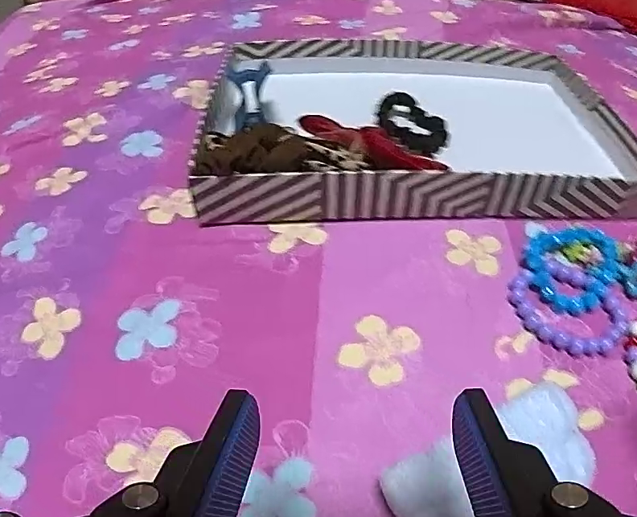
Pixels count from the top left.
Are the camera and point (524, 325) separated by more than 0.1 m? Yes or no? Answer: yes
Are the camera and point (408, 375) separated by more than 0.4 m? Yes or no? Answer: no
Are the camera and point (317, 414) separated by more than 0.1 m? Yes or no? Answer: yes
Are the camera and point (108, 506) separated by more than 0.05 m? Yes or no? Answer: yes
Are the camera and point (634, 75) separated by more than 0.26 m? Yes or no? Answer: yes
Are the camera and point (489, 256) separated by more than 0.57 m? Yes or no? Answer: no
